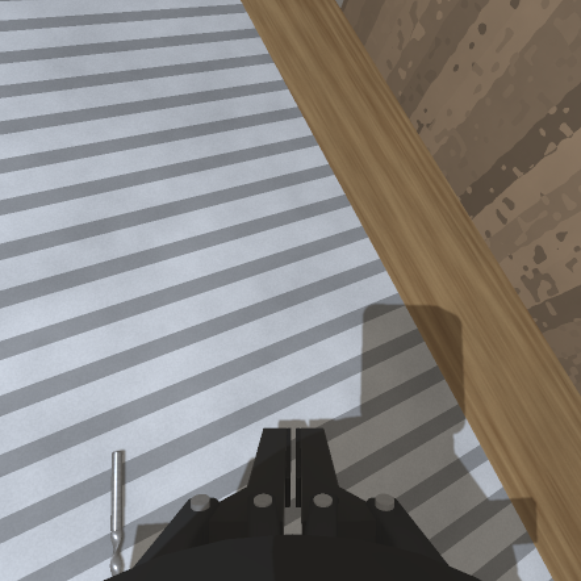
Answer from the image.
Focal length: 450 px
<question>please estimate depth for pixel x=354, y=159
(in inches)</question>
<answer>about 9.3in</answer>
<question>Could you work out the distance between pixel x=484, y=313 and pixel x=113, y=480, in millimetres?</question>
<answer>about 179mm</answer>
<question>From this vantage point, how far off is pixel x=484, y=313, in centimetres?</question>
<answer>about 22.1cm</answer>
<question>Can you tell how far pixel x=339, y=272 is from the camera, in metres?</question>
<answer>about 0.209m</answer>
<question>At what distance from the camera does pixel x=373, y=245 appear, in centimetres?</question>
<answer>about 22.0cm</answer>
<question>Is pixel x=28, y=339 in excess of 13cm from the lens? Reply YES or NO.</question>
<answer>YES</answer>
